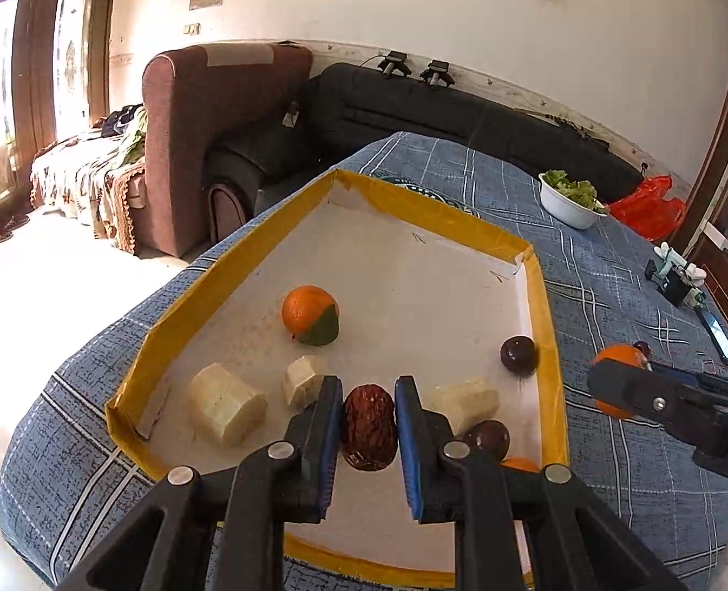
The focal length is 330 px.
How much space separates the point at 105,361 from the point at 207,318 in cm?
7.6

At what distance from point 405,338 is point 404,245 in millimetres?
119

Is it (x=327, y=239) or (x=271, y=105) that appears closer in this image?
(x=327, y=239)

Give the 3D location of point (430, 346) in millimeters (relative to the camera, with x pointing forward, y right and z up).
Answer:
(236, 48, -37)

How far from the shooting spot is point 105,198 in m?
1.169

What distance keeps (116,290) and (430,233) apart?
139.8 centimetres

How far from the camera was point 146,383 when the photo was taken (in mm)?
140

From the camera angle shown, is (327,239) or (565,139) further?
(565,139)

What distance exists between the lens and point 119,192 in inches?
43.90

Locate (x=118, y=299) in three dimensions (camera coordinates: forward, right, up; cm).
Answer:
(112.4, -102.9, -1.5)

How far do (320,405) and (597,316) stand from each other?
356 millimetres

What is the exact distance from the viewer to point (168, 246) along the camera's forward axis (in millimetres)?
1291

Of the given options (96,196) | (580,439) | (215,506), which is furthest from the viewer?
(96,196)

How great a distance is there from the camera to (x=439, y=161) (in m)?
0.557

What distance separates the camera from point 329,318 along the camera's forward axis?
0.638 ft

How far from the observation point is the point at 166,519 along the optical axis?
0.162ft

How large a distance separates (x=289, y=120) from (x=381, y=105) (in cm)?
43.4

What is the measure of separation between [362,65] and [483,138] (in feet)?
2.446

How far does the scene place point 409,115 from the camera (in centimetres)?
134.8

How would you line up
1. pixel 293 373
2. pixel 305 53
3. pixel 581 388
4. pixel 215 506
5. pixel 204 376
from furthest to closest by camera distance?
1. pixel 305 53
2. pixel 581 388
3. pixel 293 373
4. pixel 204 376
5. pixel 215 506

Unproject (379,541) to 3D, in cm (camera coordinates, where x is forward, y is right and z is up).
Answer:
(13.0, 0.7, -12.0)

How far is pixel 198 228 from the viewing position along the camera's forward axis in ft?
4.409
